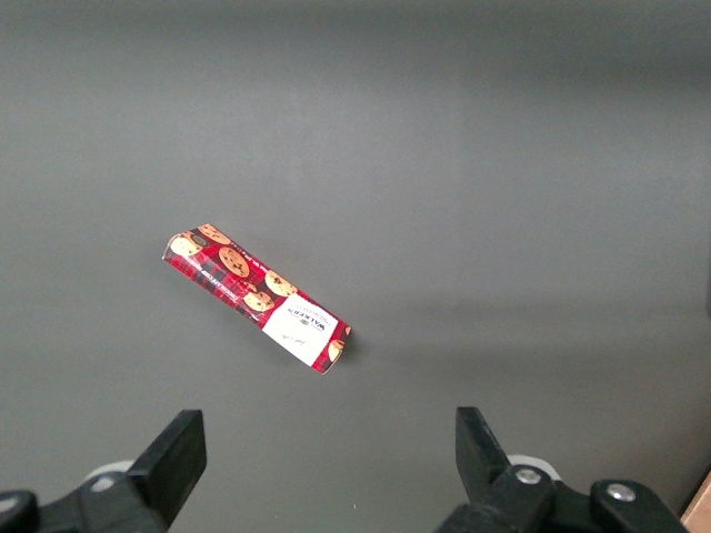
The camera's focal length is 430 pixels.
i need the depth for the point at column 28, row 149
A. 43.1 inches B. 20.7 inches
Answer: B
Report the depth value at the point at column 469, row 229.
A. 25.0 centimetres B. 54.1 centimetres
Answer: B
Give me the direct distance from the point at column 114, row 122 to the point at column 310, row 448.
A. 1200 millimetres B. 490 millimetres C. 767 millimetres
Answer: B
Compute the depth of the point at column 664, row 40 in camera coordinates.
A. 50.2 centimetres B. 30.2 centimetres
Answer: A
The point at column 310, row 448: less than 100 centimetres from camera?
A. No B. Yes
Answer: B
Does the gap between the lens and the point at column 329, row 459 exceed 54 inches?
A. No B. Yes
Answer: A
